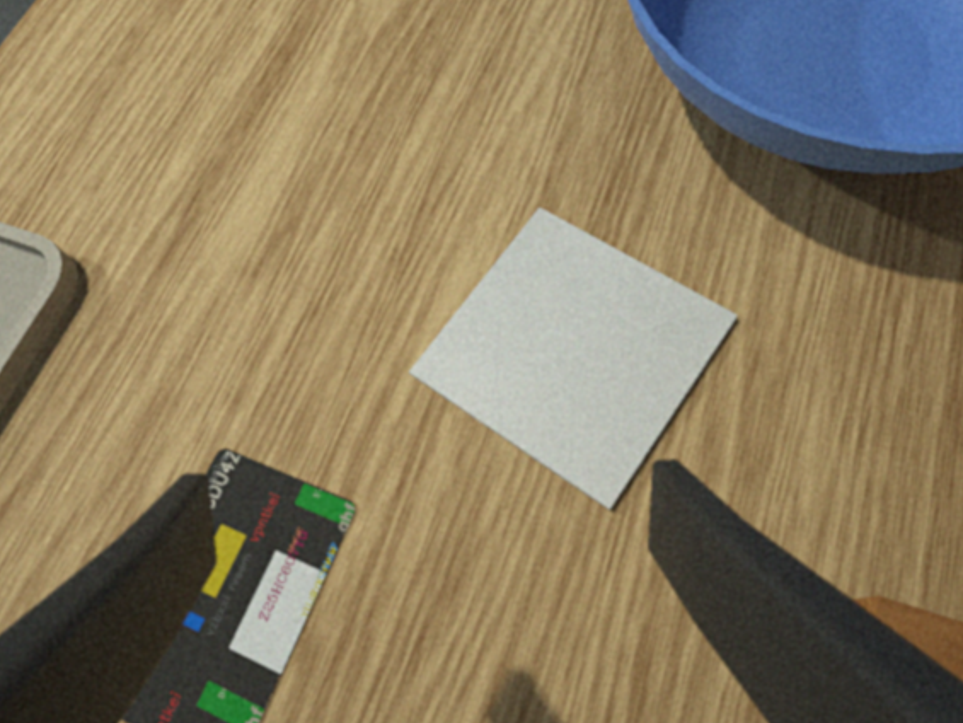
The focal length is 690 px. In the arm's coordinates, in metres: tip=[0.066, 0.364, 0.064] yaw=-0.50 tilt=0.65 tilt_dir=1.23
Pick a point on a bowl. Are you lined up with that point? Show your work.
Bowl: at (827, 46)
Where the gripper would land if it went straight down: (469, 562)
Offset right in the image ≈ 0.151 m
Offset up in the image ≈ 0.189 m
Image right, in the arm's axes = (cos(yaw), sin(yaw)) = (cos(-0.50), sin(-0.50)) = (0.878, -0.479)
Image up, in the arm's axes = (-sin(yaw), cos(yaw)) = (0.479, 0.878)
Move = offset right × image right + offset up × image up = 0.151 × (0.878, -0.479) + 0.189 × (0.479, 0.878) = (0.223, 0.094) m
Goal = tip + move = (0.066, 0.364) + (0.223, 0.094) = (0.289, 0.458) m
Distance to move = √(0.223² + 0.094²) = 0.242 m
Lined up (within 0.02 m)? 0.242 ≥ 0.02, so no
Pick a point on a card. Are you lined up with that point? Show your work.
Card: at (242, 609)
Where the gripper would land if it went straight down: (469, 562)
Offset right in the image ≈ -0.071 m
Offset up in the image ≈ -0.012 m
Image right, in the arm's axes = (cos(yaw), sin(yaw)) = (cos(-0.50), sin(-0.50)) = (0.878, -0.479)
Image up, in the arm's axes = (-sin(yaw), cos(yaw)) = (0.479, 0.878)
Move = offset right × image right + offset up × image up = -0.071 × (0.878, -0.479) + (-0.012) × (0.479, 0.878) = (-0.068, 0.023) m
Goal = tip + move = (0.066, 0.364) + (-0.068, 0.023) = (-0.002, 0.387) m
Distance to move = √((-0.068)² + 0.023²) = 0.072 m
Lined up (within 0.02 m)? 0.072 ≥ 0.02, so no
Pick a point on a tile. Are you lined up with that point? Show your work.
Tile: at (573, 353)
Where the gripper would land if it went straight down: (469, 562)
Offset right in the image ≈ 0.040 m
Offset up in the image ≈ 0.066 m
Image right, in the arm's axes = (cos(yaw), sin(yaw)) = (cos(-0.50), sin(-0.50)) = (0.878, -0.479)
Image up, in the arm's axes = (-sin(yaw), cos(yaw)) = (0.479, 0.878)
Move = offset right × image right + offset up × image up = 0.040 × (0.878, -0.479) + 0.066 × (0.479, 0.878) = (0.067, 0.039) m
Goal = tip + move = (0.066, 0.364) + (0.067, 0.039) = (0.133, 0.403) m
Distance to move = √(0.067² + 0.039²) = 0.078 m
Lined up (within 0.02 m)? 0.078 ≥ 0.02, so no
